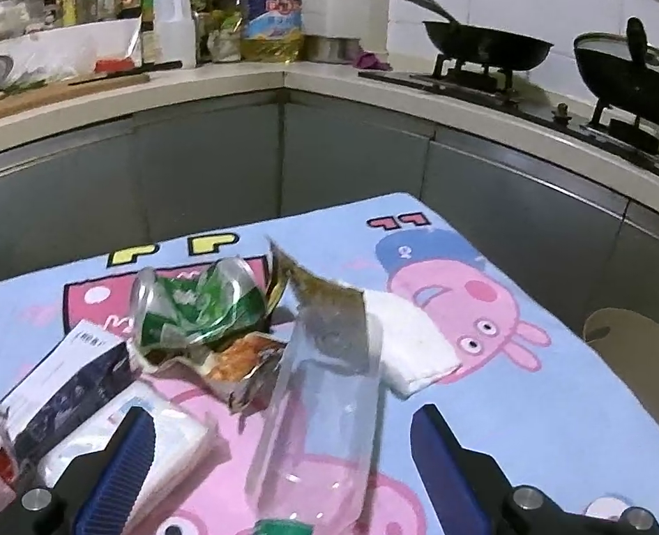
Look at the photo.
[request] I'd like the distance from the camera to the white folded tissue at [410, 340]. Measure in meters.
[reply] 0.332
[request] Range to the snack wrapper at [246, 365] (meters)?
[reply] 0.277
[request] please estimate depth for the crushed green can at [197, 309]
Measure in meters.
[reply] 0.321
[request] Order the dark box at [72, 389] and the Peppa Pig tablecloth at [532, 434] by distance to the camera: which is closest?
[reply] dark box
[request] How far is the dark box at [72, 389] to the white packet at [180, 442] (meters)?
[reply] 0.077
